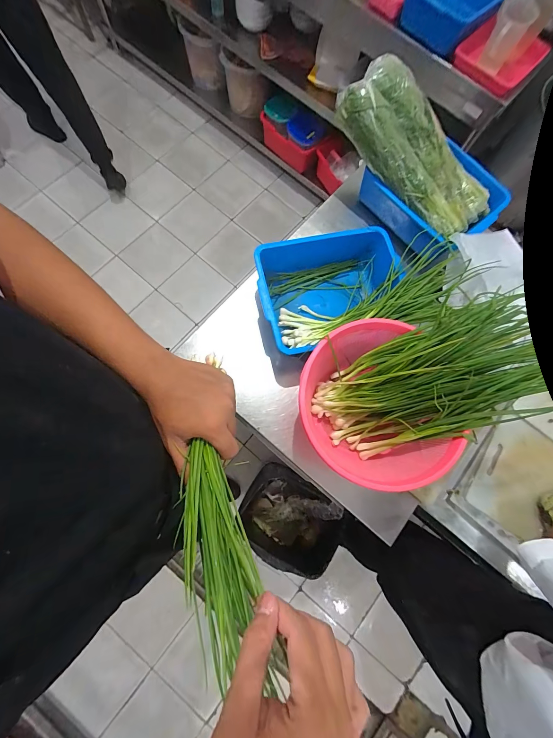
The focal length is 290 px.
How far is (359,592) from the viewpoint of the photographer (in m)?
1.263

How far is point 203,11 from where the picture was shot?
137.7cm

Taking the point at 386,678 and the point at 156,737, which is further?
the point at 386,678

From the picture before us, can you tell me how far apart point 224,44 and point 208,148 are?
546 mm

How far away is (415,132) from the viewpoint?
25.27 inches

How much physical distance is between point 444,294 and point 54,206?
6.995 feet

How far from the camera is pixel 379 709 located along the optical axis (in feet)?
4.142

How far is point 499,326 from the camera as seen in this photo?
0.454 m

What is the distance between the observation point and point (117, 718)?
45.36 inches

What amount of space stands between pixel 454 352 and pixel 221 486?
418mm

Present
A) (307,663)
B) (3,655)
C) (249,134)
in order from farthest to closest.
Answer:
(249,134)
(307,663)
(3,655)

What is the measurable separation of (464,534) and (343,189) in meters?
0.874

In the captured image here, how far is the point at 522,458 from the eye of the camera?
0.647 m

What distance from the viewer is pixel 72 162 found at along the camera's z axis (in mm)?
1778

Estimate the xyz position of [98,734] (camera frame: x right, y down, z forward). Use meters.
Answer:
(-0.682, 1.396, 1.119)

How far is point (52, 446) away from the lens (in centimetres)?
20.5

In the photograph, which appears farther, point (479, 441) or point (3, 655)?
point (479, 441)

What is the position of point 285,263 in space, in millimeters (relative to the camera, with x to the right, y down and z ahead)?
(20, -237, 657)

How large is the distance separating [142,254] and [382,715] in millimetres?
2483

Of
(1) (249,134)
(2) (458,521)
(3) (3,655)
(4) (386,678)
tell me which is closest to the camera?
(3) (3,655)

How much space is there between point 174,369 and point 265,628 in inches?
10.20

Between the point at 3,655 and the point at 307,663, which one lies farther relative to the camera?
the point at 307,663

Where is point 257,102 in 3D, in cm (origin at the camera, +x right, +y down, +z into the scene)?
(-10.6, -146.6, 161.3)
